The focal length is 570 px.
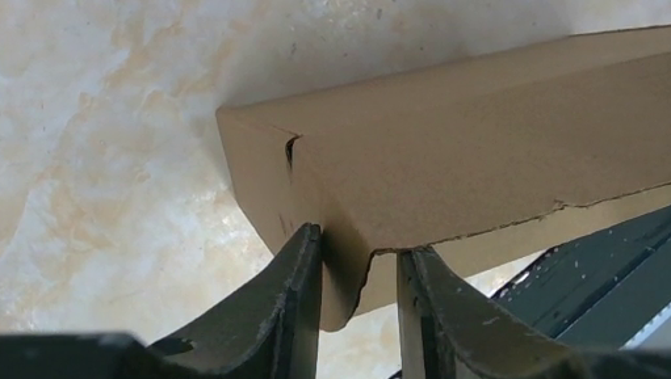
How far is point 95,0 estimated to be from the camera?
0.31 m

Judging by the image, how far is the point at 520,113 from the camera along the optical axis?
0.585 ft

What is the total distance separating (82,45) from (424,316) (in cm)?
28.1

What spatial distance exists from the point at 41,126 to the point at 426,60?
233 millimetres

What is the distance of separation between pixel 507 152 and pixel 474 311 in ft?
0.29

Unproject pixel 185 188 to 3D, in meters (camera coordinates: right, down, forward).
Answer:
(-0.088, -0.001, 0.341)

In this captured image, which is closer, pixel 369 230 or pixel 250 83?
pixel 369 230

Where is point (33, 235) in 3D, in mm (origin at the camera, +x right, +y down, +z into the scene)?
(-166, 25, 320)

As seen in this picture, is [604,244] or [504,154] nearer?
[504,154]

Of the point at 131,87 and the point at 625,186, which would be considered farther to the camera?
the point at 131,87

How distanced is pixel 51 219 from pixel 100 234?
0.03 meters

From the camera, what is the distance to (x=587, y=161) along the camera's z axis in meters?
0.17

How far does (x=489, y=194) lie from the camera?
0.15 m

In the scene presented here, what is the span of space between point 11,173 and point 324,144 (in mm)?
222

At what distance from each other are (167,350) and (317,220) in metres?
0.10

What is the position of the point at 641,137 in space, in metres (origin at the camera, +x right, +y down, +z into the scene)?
(0.096, -0.016, 0.173)

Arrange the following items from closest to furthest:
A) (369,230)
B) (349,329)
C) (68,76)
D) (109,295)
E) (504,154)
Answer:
(369,230), (504,154), (68,76), (109,295), (349,329)

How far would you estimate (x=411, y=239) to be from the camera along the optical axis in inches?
5.59

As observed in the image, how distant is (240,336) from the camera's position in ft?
0.26

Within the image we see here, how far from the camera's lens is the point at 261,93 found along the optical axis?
34.3 cm

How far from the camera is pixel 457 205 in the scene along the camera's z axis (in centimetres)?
15.1

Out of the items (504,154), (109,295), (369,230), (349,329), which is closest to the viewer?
(369,230)

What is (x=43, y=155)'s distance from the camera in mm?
314
